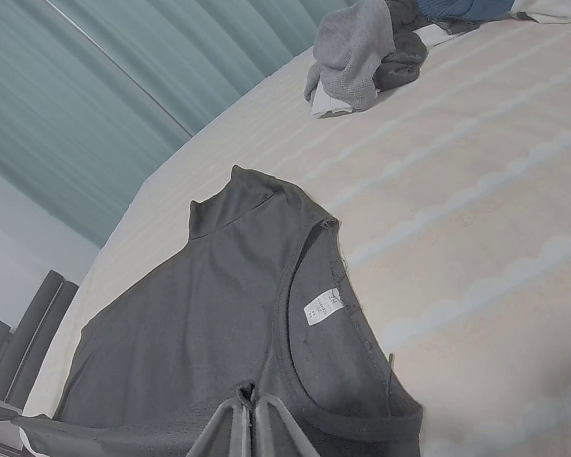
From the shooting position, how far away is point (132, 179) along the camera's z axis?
70.83 inches

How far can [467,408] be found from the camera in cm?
10.5

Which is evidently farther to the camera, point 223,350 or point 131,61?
point 131,61

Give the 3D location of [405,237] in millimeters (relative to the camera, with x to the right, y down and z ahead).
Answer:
(95, 6, 202)

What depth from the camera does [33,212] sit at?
5.586ft

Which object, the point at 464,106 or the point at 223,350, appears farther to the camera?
the point at 464,106

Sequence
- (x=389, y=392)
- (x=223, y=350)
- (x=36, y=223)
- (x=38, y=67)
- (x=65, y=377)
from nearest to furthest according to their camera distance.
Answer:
(x=389, y=392) < (x=223, y=350) < (x=65, y=377) < (x=38, y=67) < (x=36, y=223)

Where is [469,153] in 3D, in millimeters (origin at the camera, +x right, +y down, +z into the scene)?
(166, -70, 214)

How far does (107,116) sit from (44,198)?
1.132 m

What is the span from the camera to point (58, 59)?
3.782 feet

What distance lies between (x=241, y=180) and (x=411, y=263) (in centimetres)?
33.0

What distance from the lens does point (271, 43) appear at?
4.295ft

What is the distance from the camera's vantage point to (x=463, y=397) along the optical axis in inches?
4.31

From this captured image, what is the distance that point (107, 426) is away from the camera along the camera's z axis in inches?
8.56

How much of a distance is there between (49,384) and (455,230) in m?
0.887

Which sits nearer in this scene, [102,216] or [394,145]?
[394,145]

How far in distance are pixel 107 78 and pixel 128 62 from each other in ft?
0.611

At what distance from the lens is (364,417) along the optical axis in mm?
123

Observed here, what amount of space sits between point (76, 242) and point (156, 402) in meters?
2.613

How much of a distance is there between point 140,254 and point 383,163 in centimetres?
56.6

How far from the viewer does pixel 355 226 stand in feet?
0.792

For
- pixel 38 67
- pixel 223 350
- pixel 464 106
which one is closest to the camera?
pixel 223 350

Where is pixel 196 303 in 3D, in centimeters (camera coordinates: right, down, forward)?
(-10.5, 8.8, 29.1)
